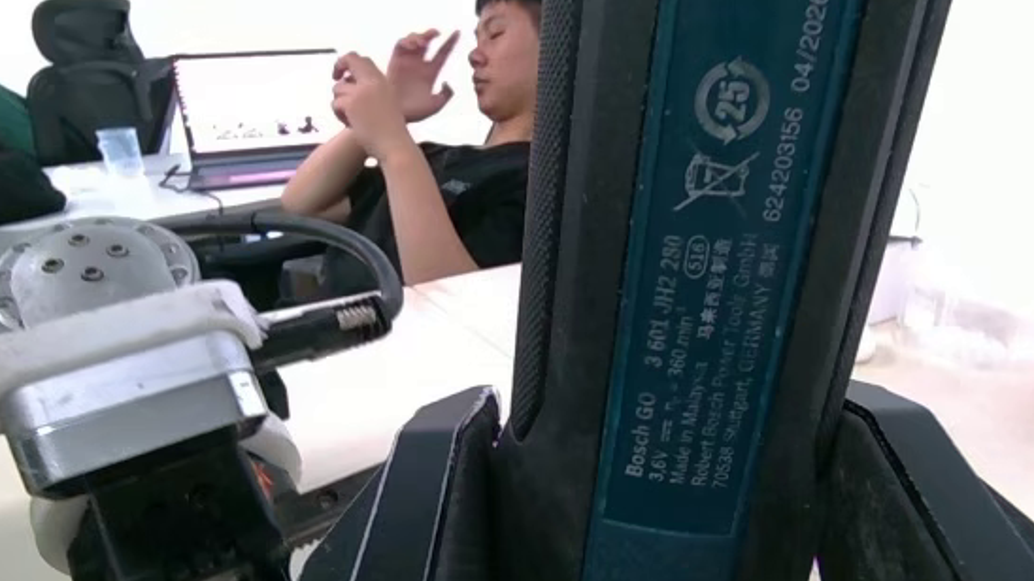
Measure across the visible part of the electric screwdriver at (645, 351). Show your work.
True size ~ 3.2 cm
Edges: (518, 338), (848, 374)
Apparent size = sqrt((848 - 518)**2 + (374 - 338)**2) = 332 px
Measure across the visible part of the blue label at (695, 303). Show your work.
True size ~ 1.5 cm
Edges: (625, 288), (789, 323)
Apparent size = sqrt((789 - 625)**2 + (323 - 288)**2) = 168 px
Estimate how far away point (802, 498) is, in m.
0.074
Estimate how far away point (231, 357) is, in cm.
12.3
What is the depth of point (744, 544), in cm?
7.4
